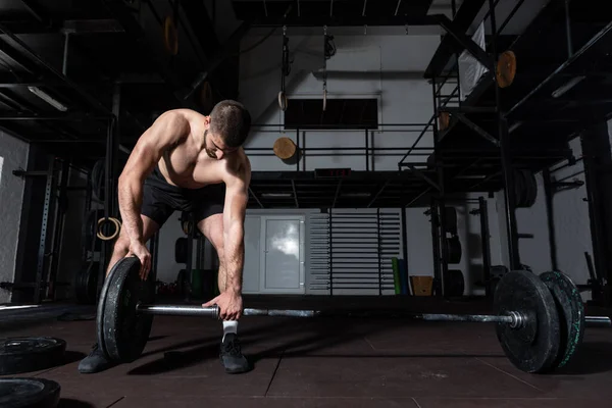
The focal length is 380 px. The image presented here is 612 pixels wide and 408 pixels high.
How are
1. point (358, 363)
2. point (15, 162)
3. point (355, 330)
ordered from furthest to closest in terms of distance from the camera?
point (15, 162), point (355, 330), point (358, 363)

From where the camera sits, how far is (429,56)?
602cm

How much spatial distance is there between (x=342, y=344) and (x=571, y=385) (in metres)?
0.87

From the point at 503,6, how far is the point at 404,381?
4.90m

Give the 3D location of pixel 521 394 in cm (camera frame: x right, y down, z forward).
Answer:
(56, 49, 99)

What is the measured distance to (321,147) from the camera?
576cm

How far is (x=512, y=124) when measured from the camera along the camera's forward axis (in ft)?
10.7

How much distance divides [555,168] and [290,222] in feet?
12.2

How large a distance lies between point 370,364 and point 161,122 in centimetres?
109

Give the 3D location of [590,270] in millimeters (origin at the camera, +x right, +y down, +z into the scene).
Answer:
(2806, 660, 3797)

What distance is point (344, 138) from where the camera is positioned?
5.80 meters

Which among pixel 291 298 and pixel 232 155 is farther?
pixel 291 298

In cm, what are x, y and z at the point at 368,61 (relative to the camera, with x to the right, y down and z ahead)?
(99, -225, 609)

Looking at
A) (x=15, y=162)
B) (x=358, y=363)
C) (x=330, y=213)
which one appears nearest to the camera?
(x=358, y=363)

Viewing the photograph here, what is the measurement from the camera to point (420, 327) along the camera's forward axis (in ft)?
7.46

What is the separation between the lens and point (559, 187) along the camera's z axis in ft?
15.3

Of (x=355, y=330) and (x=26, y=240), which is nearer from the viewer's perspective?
(x=355, y=330)

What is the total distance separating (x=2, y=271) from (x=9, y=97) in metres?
1.77

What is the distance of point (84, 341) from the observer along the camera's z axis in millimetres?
1773

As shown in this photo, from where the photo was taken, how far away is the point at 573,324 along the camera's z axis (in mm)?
1104

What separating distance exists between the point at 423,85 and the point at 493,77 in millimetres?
3200

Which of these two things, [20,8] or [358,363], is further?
[20,8]

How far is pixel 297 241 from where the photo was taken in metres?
6.09
